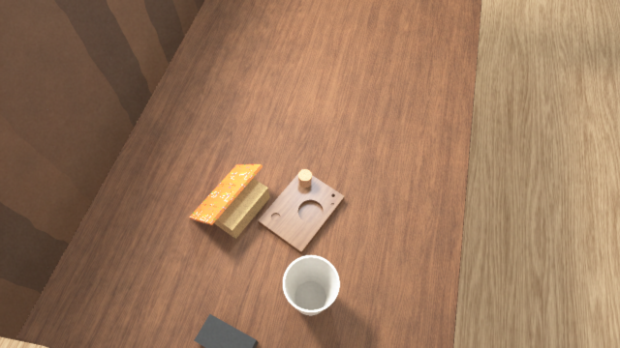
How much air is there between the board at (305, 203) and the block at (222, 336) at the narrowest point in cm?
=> ~17.1 centimetres.
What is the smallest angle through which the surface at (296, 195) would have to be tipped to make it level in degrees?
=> ~0 degrees.
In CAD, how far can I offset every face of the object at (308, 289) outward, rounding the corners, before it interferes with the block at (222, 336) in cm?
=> ~8.0 centimetres.
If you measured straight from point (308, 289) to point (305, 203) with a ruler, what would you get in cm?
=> ~17.0 centimetres.
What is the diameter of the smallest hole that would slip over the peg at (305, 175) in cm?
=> ~2.6 centimetres.
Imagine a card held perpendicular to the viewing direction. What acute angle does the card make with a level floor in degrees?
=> ~29 degrees.
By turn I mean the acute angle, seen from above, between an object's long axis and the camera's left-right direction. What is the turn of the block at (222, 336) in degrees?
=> ~27 degrees.
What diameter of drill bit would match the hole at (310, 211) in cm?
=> ~4.9 centimetres.
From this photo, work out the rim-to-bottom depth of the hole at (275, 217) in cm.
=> ~0.5 centimetres.
